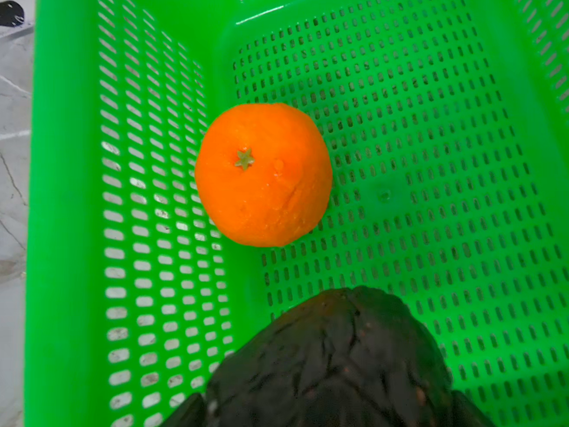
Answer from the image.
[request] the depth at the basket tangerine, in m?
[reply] 0.138 m
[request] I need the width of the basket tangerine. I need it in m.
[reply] 0.069 m
